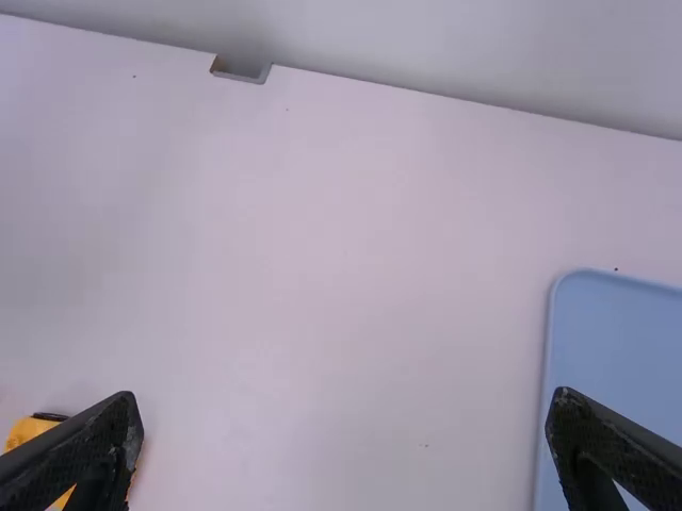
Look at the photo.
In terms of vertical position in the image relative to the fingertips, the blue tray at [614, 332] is further up.
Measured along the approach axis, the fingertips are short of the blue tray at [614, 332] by 223 millimetres.
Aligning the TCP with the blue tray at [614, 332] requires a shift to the right.
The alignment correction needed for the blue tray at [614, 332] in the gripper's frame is 231 millimetres to the right and 138 millimetres down.
